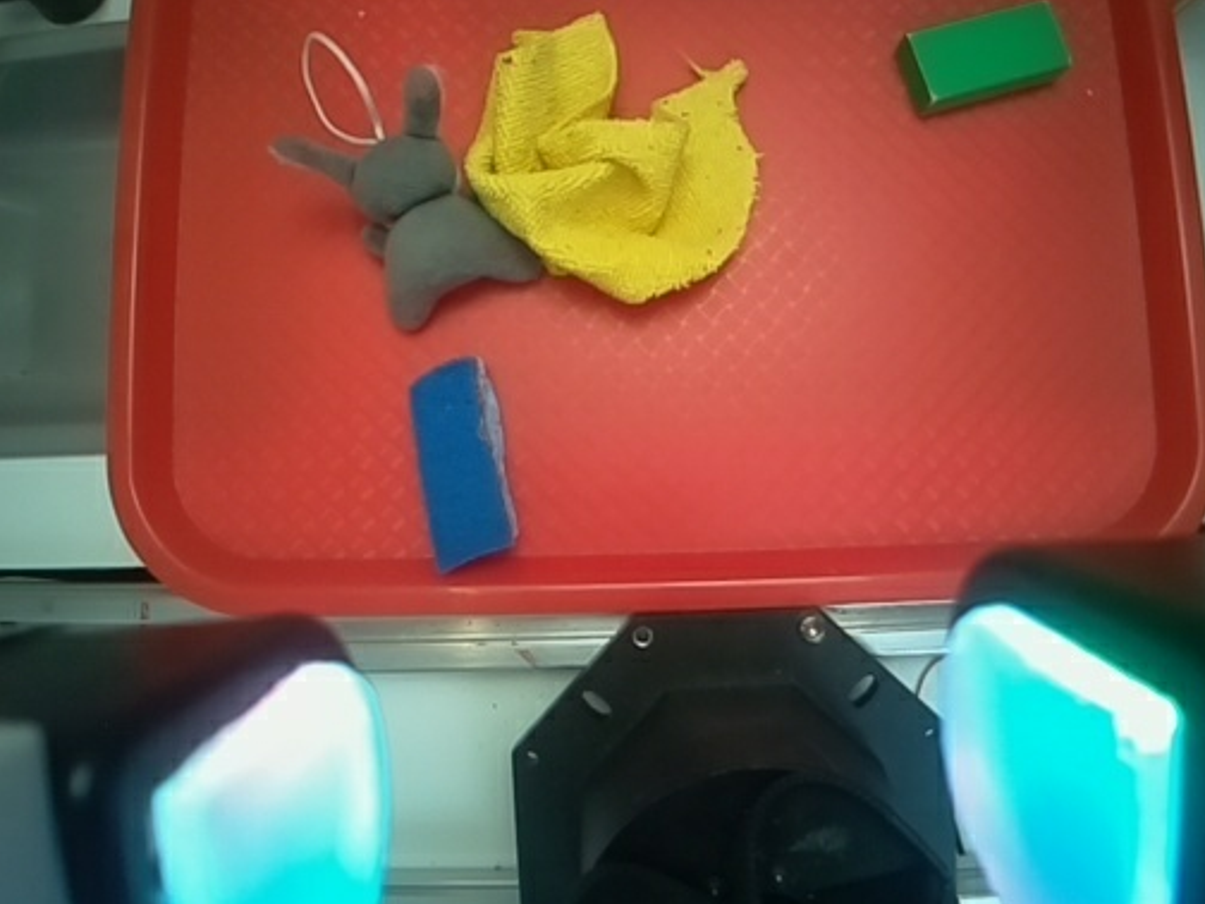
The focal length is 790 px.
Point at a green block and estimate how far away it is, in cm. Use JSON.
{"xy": [988, 53], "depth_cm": 30.7}
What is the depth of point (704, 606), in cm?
28.6
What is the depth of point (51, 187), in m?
0.324
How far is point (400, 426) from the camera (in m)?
0.307
